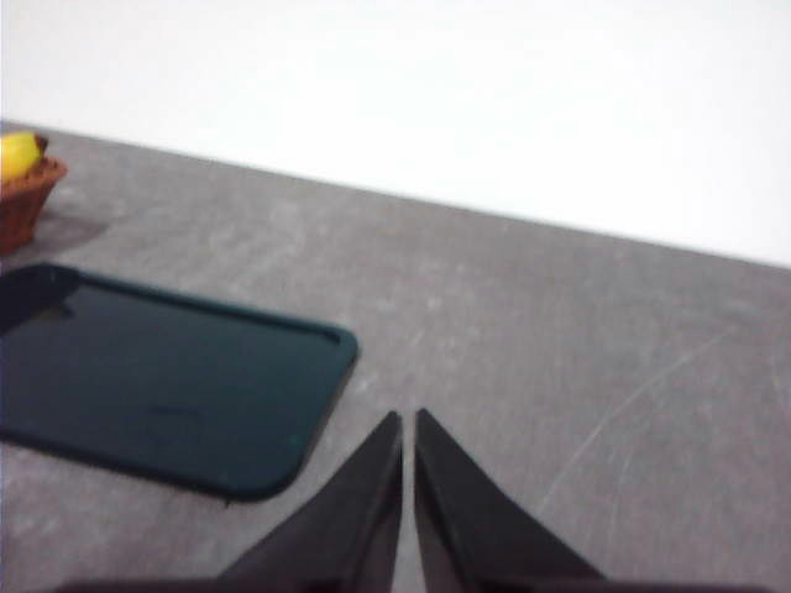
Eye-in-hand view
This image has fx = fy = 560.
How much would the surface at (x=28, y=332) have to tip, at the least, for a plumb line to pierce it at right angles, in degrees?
1°.

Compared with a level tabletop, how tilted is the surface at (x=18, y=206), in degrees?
64°.

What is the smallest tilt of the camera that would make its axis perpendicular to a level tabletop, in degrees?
62°.

